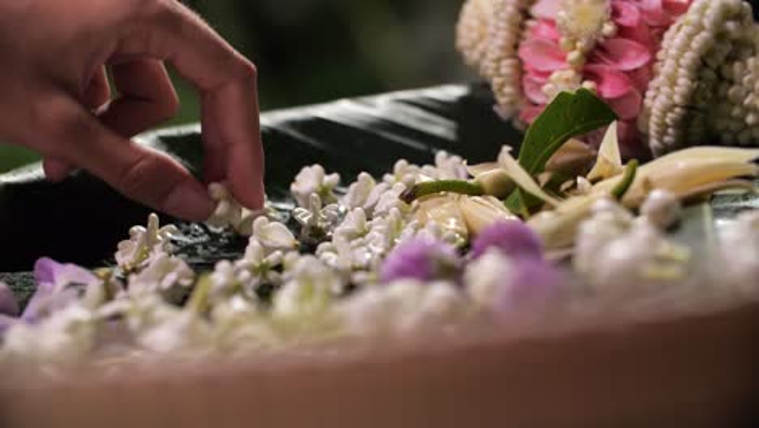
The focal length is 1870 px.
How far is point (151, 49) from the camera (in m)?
0.600
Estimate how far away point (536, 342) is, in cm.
45.6
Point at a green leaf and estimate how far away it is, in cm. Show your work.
Location: (557, 135)
Edges: (506, 206), (592, 93)
Span in pixels = sqrt((592 - 506)^2 + (206 - 93)^2) = 142 px
True span: about 4.8 cm
Distance from the camera = focal length * true span / span in pixels = 1870 * 4.8 / 142 = 63.2 cm
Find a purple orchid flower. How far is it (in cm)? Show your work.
Location: (420, 261)
Edges: (381, 266), (459, 258)
Span in pixels = sqrt((459 - 381)^2 + (266 - 258)^2) = 78 px
True span: about 2.0 cm
Distance from the camera = focal length * true span / span in pixels = 1870 * 2.0 / 78 = 47.9 cm
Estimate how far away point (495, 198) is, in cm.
62.6
